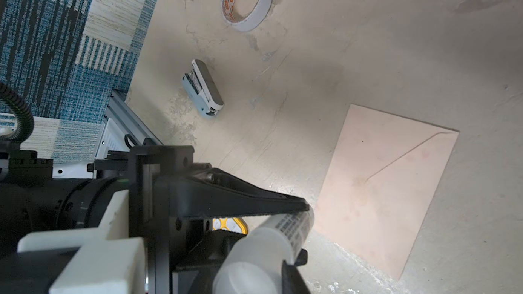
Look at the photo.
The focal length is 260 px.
**Suppose someone pokes the envelope so it slides right in the picture; does it go away from the centre or toward the centre of the frame?
A. toward the centre B. away from the centre**
B. away from the centre

**Is it true that the envelope is anywhere but the right half of the image?
A. no B. yes**
A. no

